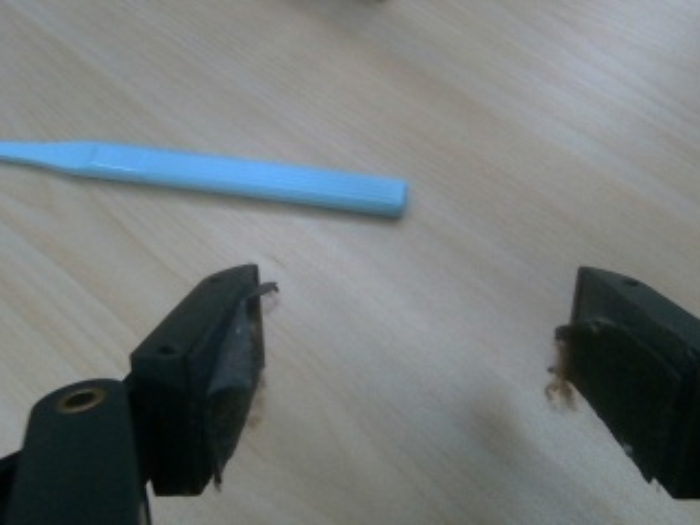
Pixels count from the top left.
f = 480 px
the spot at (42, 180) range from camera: 164 mm.
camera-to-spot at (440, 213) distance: 155 mm.
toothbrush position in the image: (193, 173)
